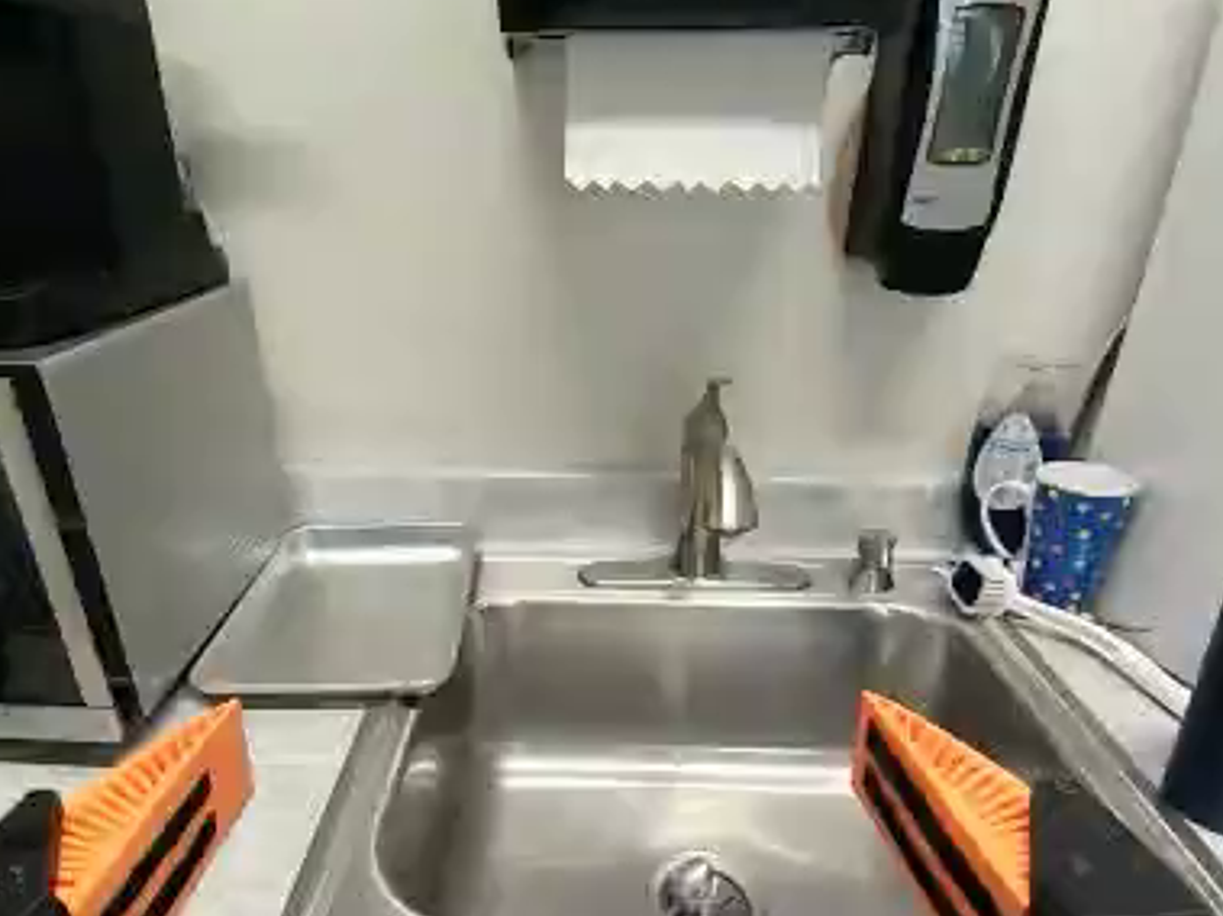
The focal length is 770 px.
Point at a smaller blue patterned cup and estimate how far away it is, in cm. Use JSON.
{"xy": [1082, 501], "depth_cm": 72.7}
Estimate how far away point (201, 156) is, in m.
0.78
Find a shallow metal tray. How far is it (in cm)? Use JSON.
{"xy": [353, 614], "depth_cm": 80.1}
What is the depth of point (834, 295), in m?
0.83
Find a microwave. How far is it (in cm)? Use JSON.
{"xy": [30, 527], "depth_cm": 50.3}
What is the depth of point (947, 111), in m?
0.67
